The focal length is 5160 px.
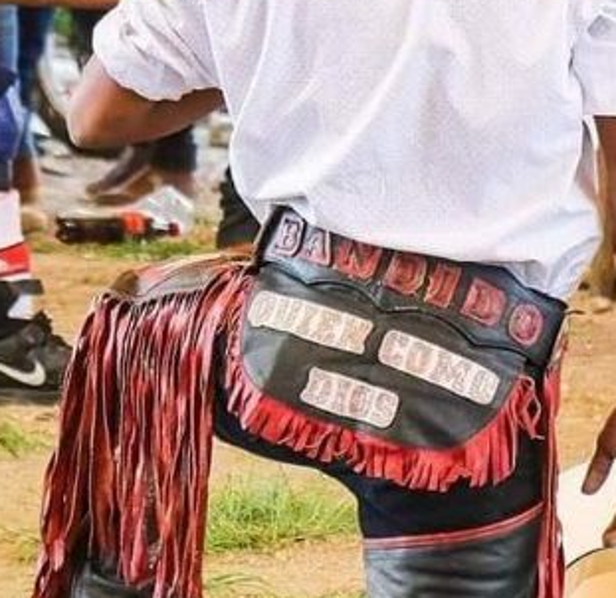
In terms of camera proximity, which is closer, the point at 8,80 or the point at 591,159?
the point at 591,159

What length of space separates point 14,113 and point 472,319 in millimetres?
4482

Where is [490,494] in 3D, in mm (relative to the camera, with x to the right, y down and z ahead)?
(173, 186, 4909)

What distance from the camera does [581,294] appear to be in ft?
38.0

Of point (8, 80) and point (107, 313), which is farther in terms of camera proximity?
point (8, 80)

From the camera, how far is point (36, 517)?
7.68 meters

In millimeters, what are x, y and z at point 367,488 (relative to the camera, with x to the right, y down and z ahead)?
(57, 181, 4945)

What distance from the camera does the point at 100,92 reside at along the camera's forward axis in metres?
5.10

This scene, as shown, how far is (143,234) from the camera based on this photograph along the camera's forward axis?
12903 mm

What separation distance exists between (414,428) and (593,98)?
0.35 metres

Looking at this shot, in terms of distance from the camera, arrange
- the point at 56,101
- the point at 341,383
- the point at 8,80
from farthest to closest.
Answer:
the point at 56,101 > the point at 8,80 > the point at 341,383

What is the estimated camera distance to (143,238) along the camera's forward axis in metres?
12.9

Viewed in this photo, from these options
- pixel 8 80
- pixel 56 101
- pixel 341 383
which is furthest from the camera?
pixel 56 101

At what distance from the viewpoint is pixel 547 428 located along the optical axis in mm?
4955

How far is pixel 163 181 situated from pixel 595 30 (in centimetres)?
930

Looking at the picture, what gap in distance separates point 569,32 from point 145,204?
872 cm

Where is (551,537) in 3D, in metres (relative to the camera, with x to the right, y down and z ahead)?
(0.23, 0.23, 4.95)

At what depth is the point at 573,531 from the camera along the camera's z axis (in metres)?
5.57

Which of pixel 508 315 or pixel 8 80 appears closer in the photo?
pixel 508 315

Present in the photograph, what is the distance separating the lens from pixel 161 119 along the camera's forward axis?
5179 millimetres

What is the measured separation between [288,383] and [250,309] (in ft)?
0.39

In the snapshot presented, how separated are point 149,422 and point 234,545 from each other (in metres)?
2.36

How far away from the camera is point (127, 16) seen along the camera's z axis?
5010 mm
